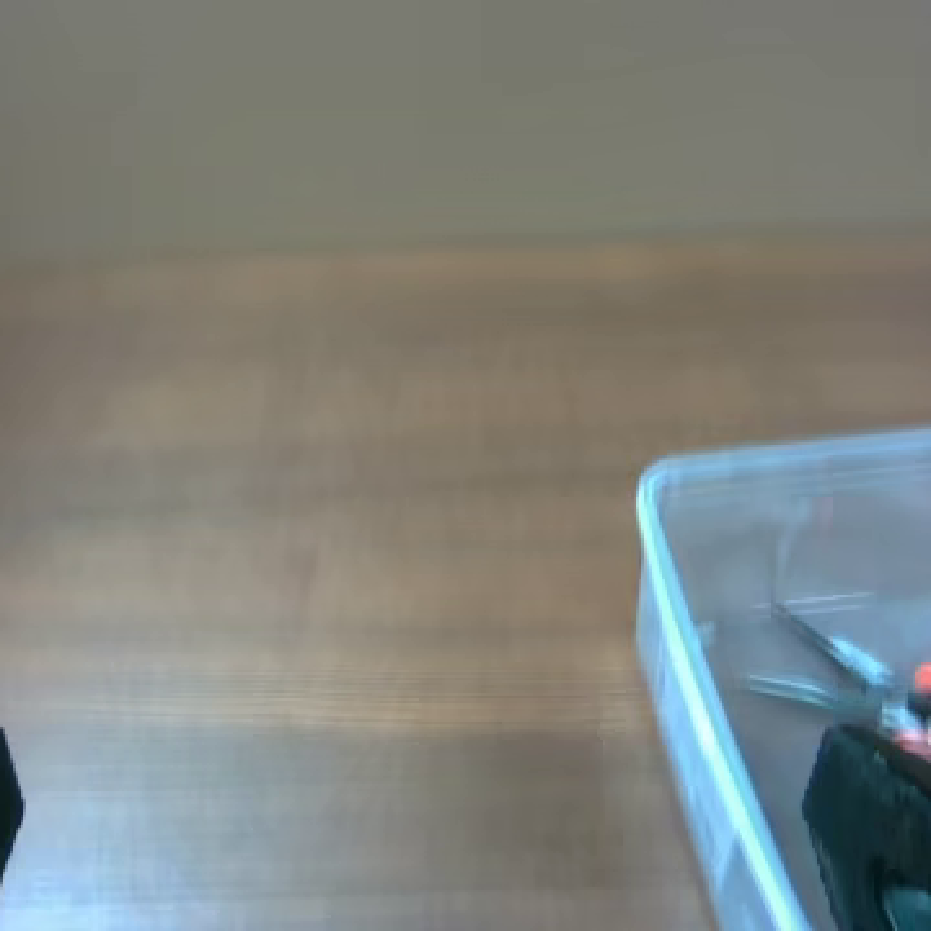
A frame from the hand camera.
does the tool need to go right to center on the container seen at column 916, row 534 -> Yes.
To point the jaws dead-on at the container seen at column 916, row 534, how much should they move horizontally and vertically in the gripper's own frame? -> 22.2 cm right and 11.8 cm down.
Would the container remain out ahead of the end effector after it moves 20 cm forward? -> Yes.
